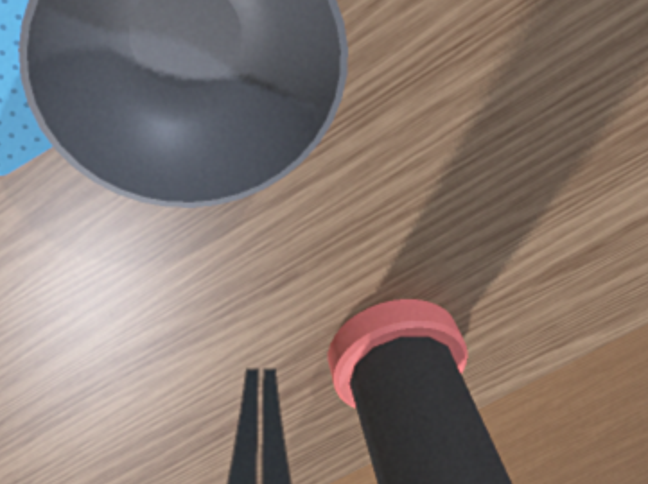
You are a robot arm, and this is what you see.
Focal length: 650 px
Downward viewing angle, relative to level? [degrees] 49
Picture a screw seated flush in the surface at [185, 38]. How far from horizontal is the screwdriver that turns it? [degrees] 90
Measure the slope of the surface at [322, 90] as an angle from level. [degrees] 72
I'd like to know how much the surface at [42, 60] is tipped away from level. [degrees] 70
